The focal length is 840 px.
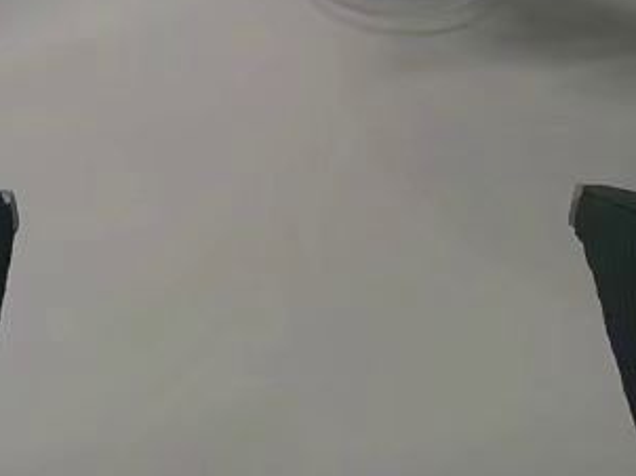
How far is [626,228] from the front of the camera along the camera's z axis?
9.5 centimetres

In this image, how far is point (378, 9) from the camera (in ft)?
0.933

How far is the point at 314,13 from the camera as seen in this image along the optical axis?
0.286m

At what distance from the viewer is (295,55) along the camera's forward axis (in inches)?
10.57

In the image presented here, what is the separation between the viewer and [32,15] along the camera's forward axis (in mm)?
272
